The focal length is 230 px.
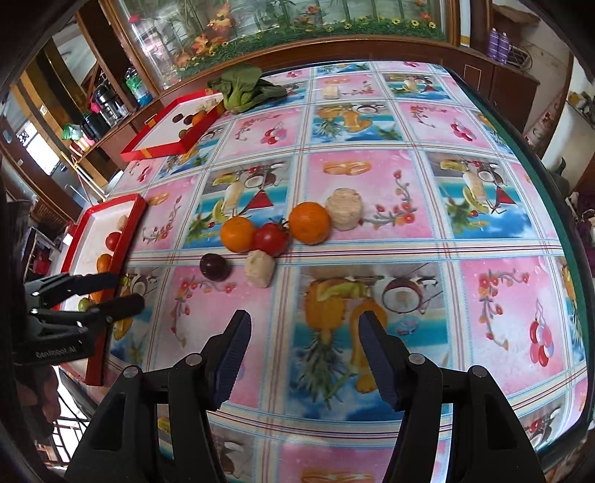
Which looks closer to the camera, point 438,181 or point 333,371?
point 333,371

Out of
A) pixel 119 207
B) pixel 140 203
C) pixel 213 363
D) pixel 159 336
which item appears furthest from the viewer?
pixel 119 207

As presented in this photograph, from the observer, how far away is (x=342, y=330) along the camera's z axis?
0.166 meters

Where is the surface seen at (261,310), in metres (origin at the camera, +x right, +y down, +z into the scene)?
(-0.036, 0.047, 0.187)

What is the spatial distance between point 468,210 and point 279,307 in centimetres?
21.0

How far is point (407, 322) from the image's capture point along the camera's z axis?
0.158m

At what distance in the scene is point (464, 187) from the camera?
0.201m

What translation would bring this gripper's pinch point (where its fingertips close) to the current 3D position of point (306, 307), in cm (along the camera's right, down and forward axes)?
(0.1, 0.5, 5.2)

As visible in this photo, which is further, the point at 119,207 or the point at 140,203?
the point at 119,207

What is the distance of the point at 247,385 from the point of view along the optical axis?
158 millimetres

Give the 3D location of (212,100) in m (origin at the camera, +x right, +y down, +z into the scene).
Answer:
(-0.216, -0.368, 0.418)

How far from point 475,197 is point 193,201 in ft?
1.135

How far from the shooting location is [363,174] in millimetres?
234

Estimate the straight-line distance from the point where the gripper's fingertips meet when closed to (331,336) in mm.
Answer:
49

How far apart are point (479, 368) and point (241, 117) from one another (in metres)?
0.470

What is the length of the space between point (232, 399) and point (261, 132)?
35.1 centimetres

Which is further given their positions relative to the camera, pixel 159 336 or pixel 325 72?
pixel 325 72

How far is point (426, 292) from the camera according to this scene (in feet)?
0.540

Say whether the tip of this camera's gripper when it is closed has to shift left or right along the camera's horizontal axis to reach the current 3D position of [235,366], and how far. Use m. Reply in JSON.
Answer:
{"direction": "left", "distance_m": 0.029}

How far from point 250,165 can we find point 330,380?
26.4cm

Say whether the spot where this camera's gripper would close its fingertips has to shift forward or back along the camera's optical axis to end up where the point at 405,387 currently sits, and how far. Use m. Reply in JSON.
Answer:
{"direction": "back", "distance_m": 0.066}

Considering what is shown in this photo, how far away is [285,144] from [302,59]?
1.064 metres

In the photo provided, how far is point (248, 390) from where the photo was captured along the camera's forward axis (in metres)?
0.156

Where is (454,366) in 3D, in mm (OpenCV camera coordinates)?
(115, 84, 131)

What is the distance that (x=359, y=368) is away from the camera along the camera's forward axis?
149 mm

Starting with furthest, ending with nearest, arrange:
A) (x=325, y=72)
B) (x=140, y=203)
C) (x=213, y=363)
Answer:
1. (x=325, y=72)
2. (x=140, y=203)
3. (x=213, y=363)

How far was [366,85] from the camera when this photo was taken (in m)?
0.350
